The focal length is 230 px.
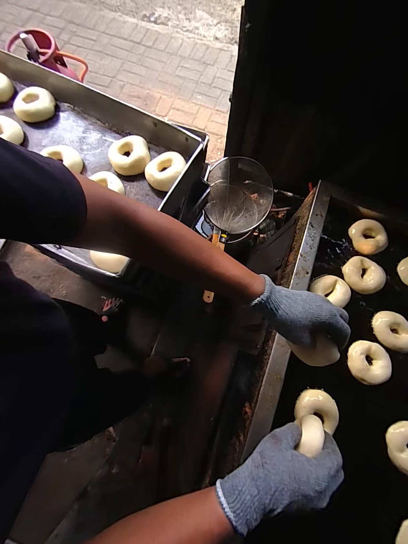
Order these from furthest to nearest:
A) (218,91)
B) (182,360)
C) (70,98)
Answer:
(218,91) → (182,360) → (70,98)

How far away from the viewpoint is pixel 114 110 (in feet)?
1.850

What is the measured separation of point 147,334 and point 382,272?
3.594 ft

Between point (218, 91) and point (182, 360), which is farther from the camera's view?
point (218, 91)

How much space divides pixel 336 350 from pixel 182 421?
86.7 cm

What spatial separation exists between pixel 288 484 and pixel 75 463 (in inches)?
53.16

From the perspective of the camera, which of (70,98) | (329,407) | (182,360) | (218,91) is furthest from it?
(218,91)

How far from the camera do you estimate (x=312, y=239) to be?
58.5 cm

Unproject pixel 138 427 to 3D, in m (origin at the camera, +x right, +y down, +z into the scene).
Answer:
(-0.304, 0.722, 1.070)

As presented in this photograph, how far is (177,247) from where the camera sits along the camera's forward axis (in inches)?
11.83

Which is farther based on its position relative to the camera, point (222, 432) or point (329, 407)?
point (222, 432)

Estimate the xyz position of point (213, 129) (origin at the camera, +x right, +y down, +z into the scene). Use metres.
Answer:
(0.078, -1.130, 1.830)

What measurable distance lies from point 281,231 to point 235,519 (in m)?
1.234

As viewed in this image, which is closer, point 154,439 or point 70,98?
point 70,98

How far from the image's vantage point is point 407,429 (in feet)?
1.705

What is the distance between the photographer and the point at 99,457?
1.168m

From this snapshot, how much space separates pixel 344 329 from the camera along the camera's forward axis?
1.117ft

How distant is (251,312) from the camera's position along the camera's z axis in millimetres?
1167

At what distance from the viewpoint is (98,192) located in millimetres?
259

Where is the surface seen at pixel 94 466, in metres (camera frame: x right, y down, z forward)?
(-0.541, 0.958, 1.133)

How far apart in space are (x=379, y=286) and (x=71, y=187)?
0.693 metres

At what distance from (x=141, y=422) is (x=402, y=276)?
117.4cm

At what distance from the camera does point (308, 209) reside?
0.641 meters
